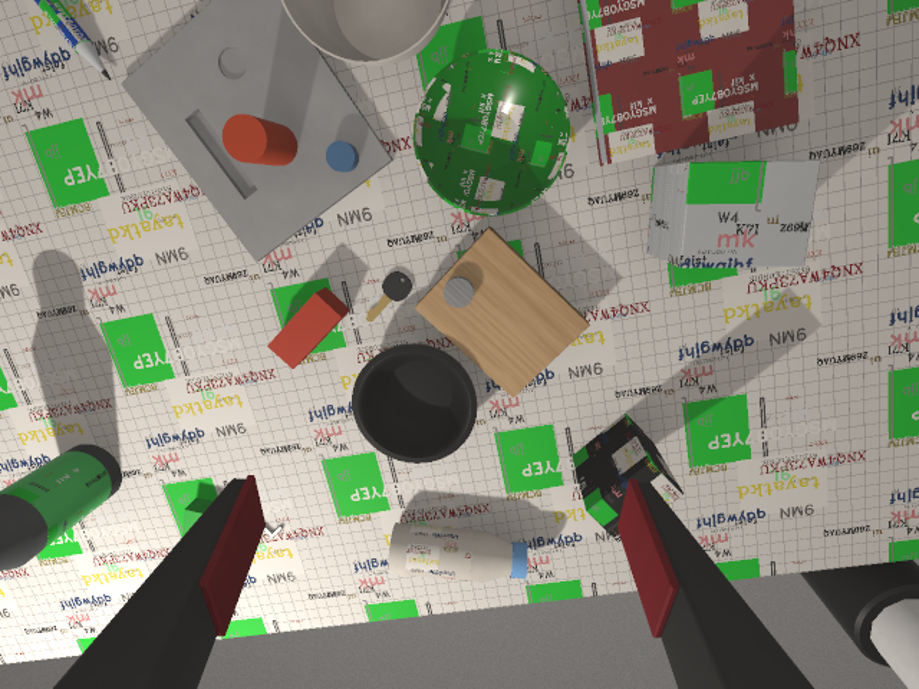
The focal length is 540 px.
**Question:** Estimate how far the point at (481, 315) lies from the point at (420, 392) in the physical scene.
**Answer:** 3.7 inches

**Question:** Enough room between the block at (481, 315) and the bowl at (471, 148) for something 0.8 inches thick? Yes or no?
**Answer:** no

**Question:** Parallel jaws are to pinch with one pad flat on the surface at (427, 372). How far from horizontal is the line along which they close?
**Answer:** 90 deg

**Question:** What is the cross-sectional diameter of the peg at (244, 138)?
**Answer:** 1.2 inches

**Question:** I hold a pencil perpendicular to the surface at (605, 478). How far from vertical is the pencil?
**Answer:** 90 deg

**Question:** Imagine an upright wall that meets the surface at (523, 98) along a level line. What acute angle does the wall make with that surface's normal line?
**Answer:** 39 deg

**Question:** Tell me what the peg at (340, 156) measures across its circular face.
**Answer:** 0.9 inches

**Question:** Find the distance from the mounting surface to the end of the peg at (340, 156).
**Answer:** 0.5 inches

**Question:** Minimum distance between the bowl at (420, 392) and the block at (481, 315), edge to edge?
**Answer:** 0.3 inches

